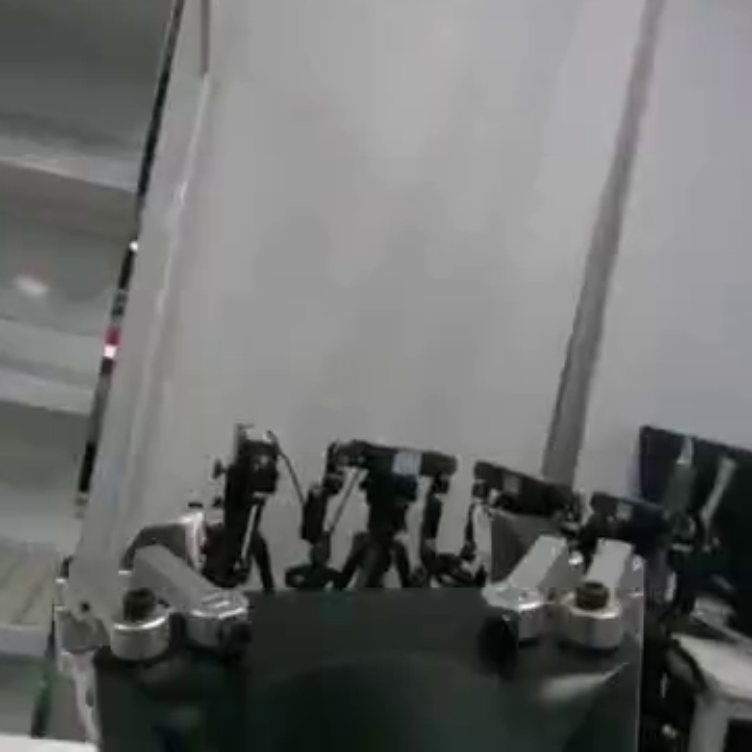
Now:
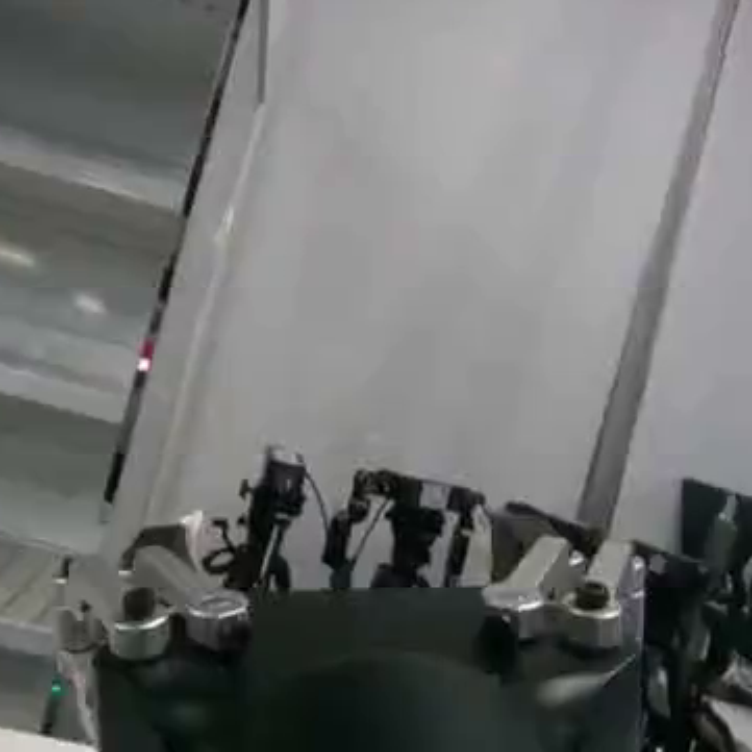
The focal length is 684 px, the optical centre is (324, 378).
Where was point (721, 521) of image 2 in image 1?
[680, 466]
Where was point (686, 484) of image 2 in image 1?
[644, 431]
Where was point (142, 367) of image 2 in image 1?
[109, 354]
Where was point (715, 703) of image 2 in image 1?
[683, 639]
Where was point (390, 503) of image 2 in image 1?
[364, 473]
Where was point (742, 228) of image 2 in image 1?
[686, 179]
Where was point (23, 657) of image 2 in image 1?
[8, 657]
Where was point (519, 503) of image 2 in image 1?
[486, 462]
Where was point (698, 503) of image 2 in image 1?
[657, 449]
